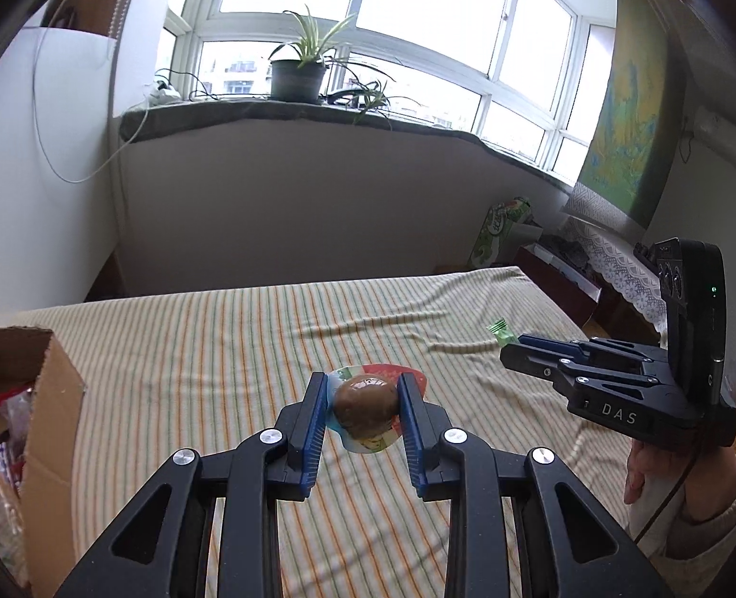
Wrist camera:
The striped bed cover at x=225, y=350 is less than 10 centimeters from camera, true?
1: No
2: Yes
1
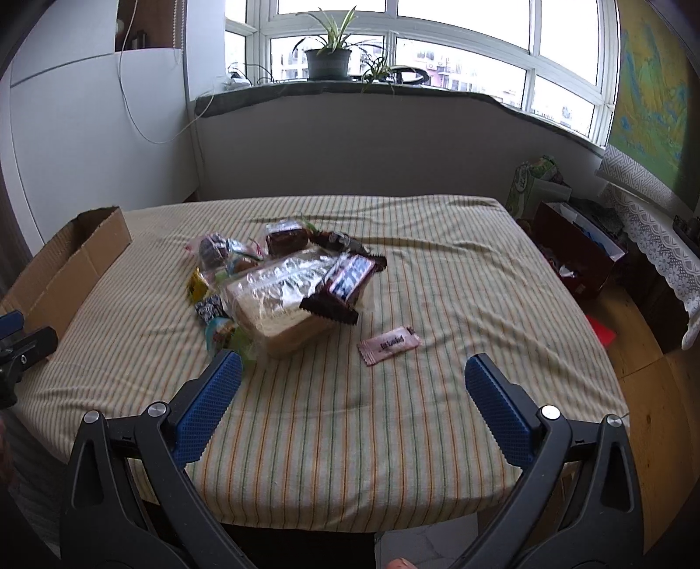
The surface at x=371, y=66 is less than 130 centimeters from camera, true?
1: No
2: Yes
2
